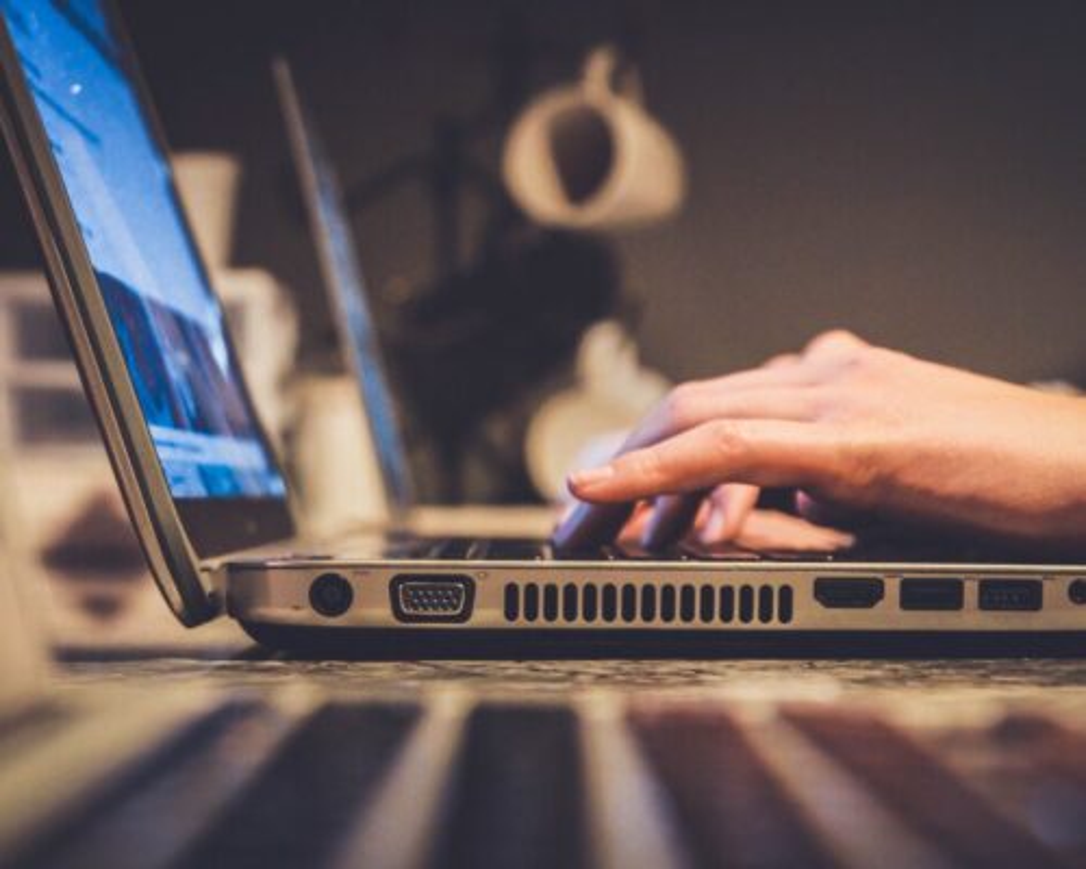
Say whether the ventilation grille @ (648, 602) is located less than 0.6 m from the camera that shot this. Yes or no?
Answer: yes
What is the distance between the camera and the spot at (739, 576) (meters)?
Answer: 0.390 m
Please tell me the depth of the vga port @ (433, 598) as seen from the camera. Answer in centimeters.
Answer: 38.9 cm
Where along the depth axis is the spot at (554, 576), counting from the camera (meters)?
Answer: 0.386 m
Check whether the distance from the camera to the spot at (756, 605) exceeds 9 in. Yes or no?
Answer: yes
